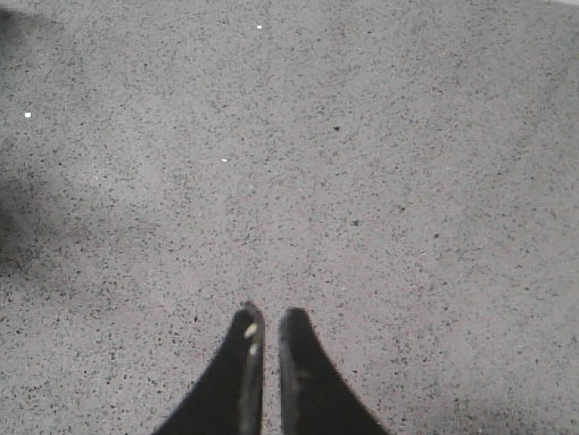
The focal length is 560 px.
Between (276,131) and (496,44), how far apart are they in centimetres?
22.4

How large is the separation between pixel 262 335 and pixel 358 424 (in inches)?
1.13

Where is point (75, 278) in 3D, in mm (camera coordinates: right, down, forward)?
(-155, 44, 402)

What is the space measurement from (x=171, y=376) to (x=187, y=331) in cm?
3.1

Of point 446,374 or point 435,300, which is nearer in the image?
point 446,374

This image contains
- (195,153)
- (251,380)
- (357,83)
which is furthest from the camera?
(357,83)

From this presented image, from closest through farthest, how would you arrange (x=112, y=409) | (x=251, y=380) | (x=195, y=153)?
(x=251, y=380) < (x=112, y=409) < (x=195, y=153)

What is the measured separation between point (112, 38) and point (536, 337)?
43.8 centimetres

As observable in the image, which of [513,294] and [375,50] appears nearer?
[513,294]

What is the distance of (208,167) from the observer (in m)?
0.450

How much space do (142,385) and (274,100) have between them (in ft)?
0.842

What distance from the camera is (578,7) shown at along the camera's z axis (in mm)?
543

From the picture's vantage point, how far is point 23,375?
0.368 metres

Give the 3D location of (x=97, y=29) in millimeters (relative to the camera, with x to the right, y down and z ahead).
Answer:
(-184, -181, 525)

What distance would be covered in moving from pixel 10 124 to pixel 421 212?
350 millimetres

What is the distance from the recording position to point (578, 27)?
1.736 ft

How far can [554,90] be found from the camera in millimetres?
493

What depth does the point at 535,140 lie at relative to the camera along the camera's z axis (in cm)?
46.7

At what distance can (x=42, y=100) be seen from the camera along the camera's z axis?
1.578 feet

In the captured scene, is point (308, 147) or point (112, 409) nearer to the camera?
point (112, 409)

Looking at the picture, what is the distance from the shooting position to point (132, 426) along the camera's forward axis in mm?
354

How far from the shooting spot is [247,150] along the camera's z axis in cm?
45.9

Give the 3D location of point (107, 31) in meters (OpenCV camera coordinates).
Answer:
(-0.174, -0.178, 0.523)
